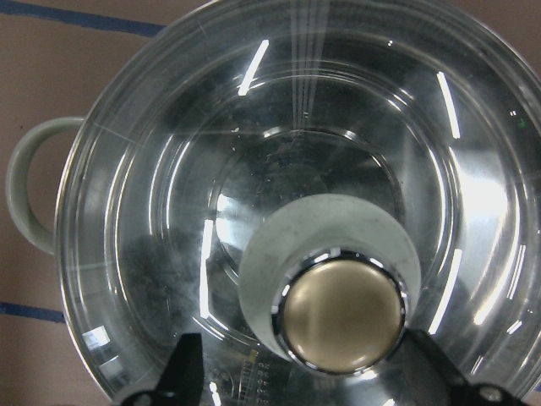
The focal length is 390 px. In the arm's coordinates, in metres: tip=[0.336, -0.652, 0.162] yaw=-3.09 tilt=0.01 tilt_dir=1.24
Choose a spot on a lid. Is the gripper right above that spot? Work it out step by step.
Lid: pixel (167, 172)
Going straight down, the gripper lands at: (288, 253)
Offset right in the image: about -0.078 m
Offset up in the image: about 0.069 m
Image right, in the arm's axes = (cos(yaw), sin(yaw)) = (cos(-3.09), sin(-3.09)) = (-0.999, -0.052)
Image up, in the arm's axes = (-sin(yaw), cos(yaw)) = (0.052, -0.999)
Move = offset right * image right + offset up * image up = -0.078 * (-0.999, -0.052) + 0.069 * (0.052, -0.999) = (0.082, -0.065) m
Target = tip + move = (0.336, -0.652) + (0.082, -0.065) = (0.418, -0.717) m
Length of the move = sqrt(0.082^2 + (-0.065)^2) = 0.105 m
Lined up (within 0.02 m)? 0.105 >= 0.02, so no
